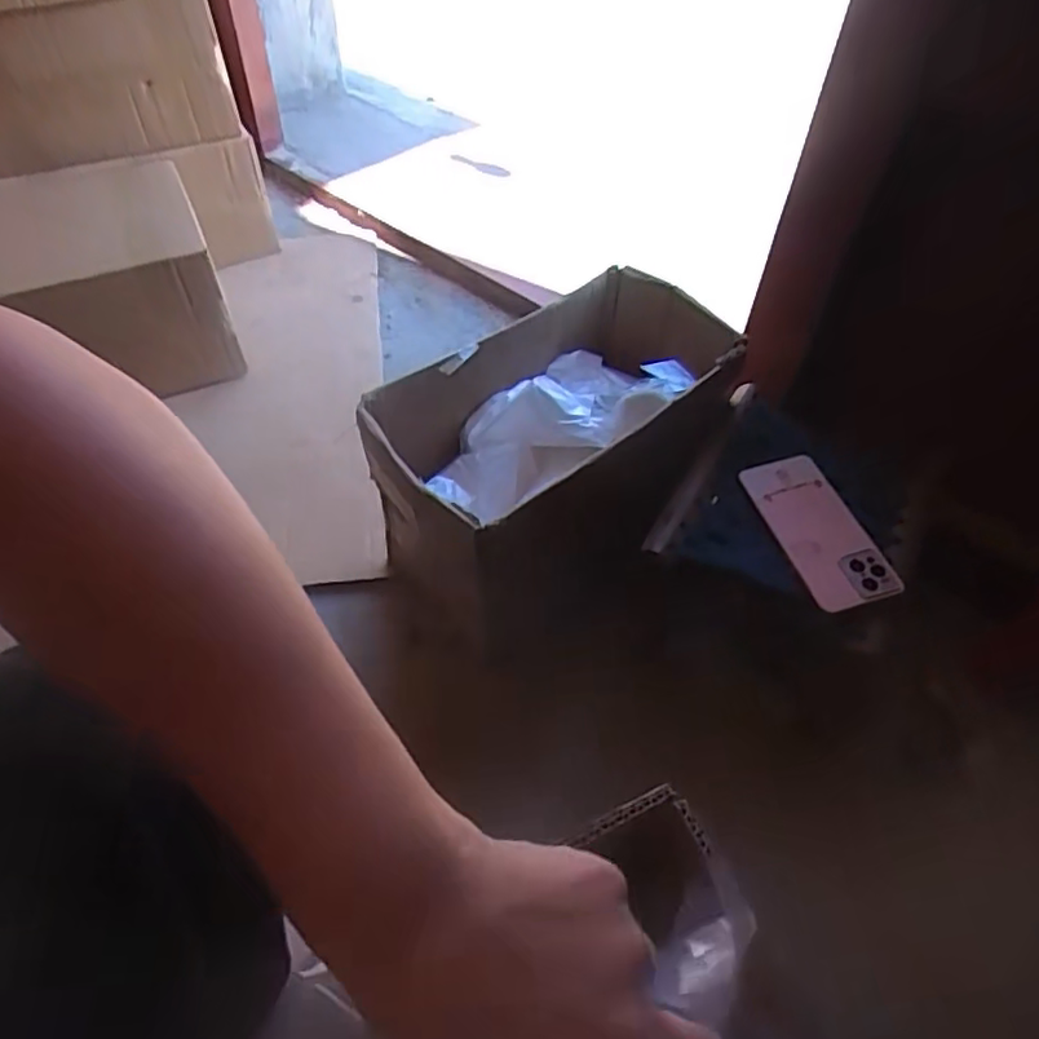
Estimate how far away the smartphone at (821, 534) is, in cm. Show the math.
Edges: (772, 461), (867, 603)
Real size across the line of sight ≈ 15.0 cm
Apparent size = √((867 − 772)² + (603 − 461)²) = 171 px
Focal length ≈ 750 px
Depth = focal length × real size / apparent size = 750 × 15.0 / 171 = 65.8 cm
